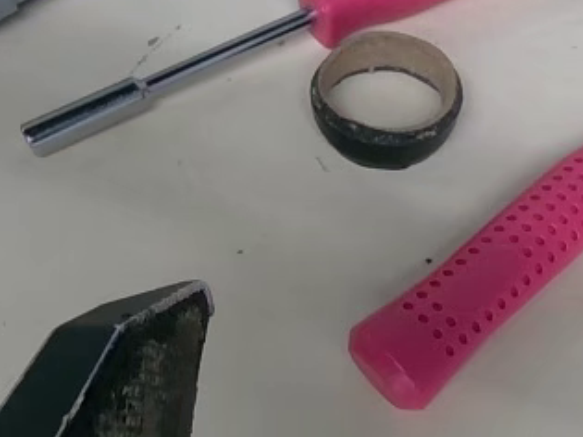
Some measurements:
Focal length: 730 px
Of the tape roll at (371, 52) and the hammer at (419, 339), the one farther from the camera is the tape roll.
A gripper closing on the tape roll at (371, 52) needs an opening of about 42 mm.
